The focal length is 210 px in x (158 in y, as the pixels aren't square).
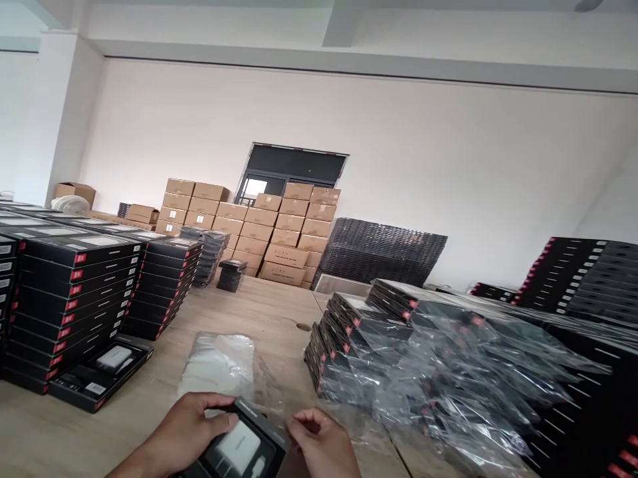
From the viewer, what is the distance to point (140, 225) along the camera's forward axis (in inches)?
90.04

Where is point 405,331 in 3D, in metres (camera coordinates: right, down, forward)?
(0.150, 0.232, 0.499)

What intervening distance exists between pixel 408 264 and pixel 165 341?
9.226ft

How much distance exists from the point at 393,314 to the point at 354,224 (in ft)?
7.660

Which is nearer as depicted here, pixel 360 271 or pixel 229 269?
pixel 229 269

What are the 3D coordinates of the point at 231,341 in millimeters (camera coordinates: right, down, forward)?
(-231, 381, 555)

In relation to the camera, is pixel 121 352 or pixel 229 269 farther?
pixel 229 269

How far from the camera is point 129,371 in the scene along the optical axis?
317mm

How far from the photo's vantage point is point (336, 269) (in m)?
2.610

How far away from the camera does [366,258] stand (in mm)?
2827

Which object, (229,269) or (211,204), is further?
(211,204)

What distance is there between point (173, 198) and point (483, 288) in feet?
8.894

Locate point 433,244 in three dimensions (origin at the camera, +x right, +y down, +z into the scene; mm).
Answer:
(1213, 79, 3112)

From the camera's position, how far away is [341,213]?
3257 millimetres

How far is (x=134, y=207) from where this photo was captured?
2.389 meters

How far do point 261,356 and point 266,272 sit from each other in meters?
1.597

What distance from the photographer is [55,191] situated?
182.7cm

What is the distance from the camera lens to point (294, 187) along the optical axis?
2.310m

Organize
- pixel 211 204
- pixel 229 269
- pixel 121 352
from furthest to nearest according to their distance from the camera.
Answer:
pixel 211 204, pixel 229 269, pixel 121 352

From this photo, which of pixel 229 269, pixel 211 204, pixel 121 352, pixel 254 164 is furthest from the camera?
pixel 254 164

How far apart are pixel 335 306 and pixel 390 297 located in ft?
0.417

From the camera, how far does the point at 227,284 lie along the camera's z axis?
909mm

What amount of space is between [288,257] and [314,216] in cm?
71.4
